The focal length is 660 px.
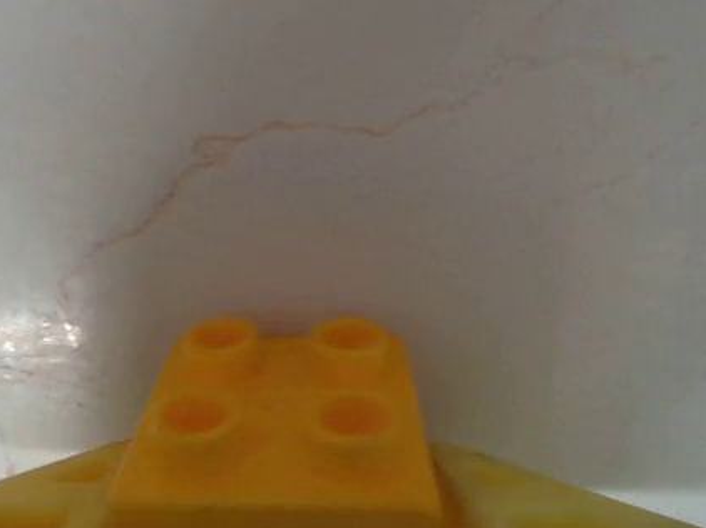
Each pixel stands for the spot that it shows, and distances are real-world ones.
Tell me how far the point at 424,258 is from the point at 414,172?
1.1 cm

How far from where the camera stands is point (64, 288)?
0.086 meters

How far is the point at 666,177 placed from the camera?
0.083 meters

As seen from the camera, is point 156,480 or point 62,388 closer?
point 156,480

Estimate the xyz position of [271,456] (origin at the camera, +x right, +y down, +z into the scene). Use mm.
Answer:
(-9, 20, 69)

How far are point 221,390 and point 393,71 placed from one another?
43 mm

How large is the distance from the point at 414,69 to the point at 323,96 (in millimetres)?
11

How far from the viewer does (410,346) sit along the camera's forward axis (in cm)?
9.1

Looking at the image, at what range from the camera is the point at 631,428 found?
0.097 meters

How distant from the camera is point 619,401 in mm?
95

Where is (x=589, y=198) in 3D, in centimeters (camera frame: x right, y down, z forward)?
(2.9, -0.8, 8.4)

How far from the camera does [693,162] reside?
82 millimetres

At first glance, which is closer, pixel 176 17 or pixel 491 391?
pixel 176 17

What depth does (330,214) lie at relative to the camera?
0.274ft

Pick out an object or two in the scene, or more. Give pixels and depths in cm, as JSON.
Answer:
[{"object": "yellow square lego", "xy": [276, 446], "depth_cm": 7.1}]

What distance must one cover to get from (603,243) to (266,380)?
0.149 feet

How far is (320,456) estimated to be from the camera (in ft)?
0.228
